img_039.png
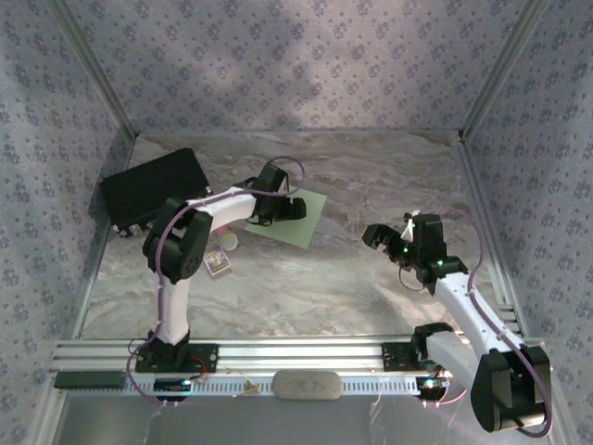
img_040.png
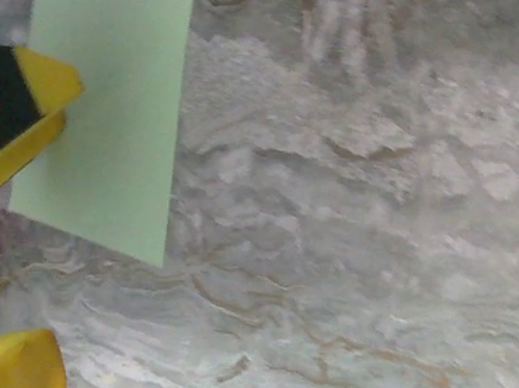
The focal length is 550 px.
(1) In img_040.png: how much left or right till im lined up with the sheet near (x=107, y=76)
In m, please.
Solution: It's 0.133 m left.
